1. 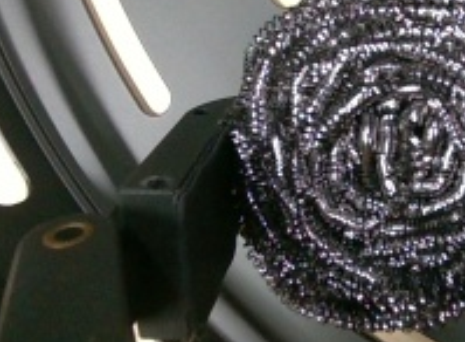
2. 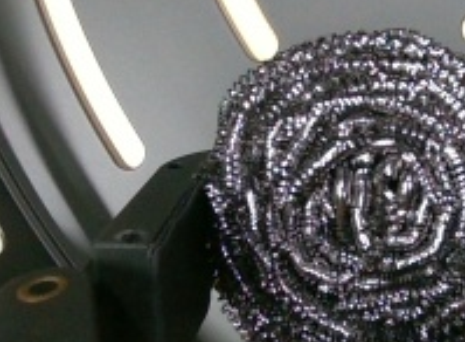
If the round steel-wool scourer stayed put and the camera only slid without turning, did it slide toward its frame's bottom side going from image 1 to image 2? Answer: no
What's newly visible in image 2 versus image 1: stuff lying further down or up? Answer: up
